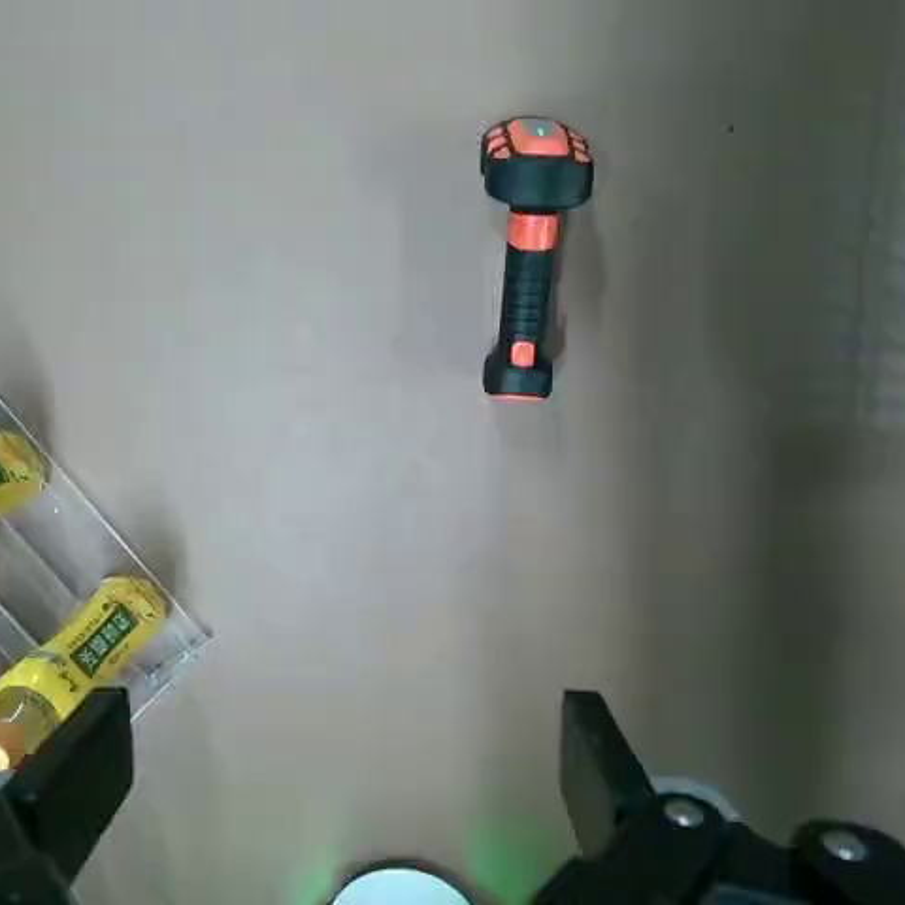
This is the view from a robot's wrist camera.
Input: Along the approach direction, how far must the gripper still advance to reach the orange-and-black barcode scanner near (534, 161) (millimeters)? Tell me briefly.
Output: 320 mm in the pointing direction.
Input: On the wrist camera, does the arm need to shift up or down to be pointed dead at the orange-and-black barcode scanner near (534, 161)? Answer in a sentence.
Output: I'd say up.
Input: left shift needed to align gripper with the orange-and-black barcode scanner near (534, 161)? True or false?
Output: false
